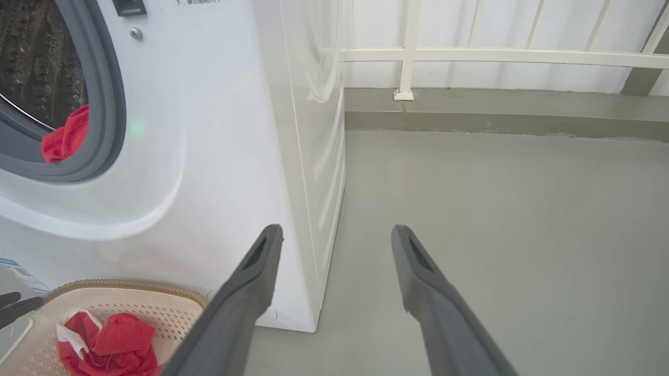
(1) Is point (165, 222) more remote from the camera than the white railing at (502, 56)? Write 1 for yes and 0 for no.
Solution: 0
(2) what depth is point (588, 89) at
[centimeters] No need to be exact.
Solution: Estimated at 109 cm.
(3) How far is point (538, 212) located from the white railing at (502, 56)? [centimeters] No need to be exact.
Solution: About 60 cm apart.
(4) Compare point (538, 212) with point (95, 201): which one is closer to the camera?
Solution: That's point (95, 201).
